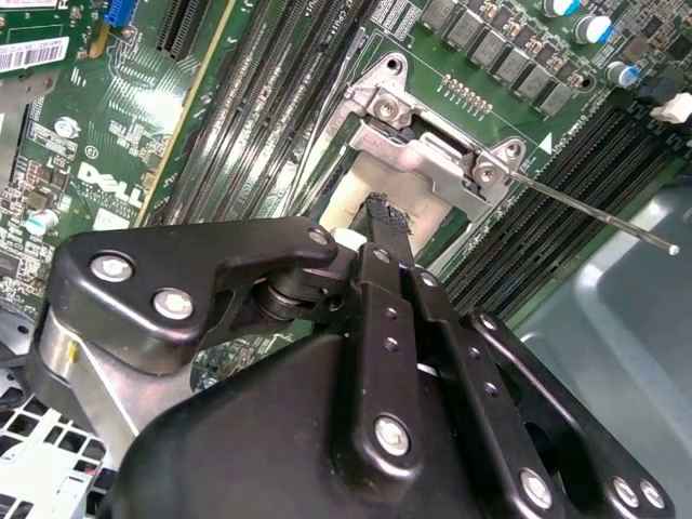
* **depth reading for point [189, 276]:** 7.6 centimeters
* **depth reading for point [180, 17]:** 13.4 centimeters
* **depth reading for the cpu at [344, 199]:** 16.7 centimeters
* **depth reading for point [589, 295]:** 18.5 centimeters
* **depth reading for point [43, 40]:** 11.0 centimeters
